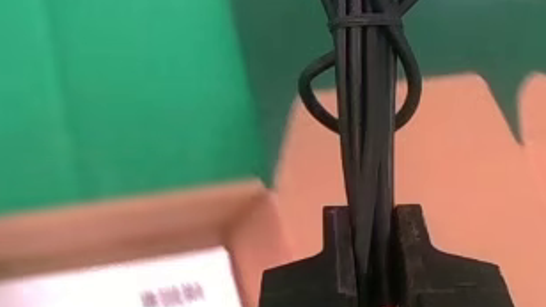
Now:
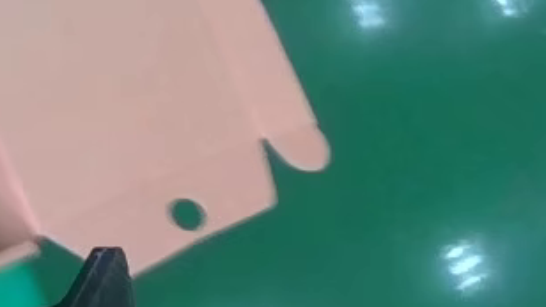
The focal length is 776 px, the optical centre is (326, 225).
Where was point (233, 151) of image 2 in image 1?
out of view
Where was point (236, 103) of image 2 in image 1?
out of view
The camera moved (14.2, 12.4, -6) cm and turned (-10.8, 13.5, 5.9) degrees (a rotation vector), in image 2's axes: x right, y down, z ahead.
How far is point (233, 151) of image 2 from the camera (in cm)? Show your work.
In image 1: out of view, so can't triangulate
Estimated depth: about 54.3 cm
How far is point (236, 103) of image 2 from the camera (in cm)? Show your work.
In image 1: out of view, so can't triangulate
Estimated depth: about 55.9 cm
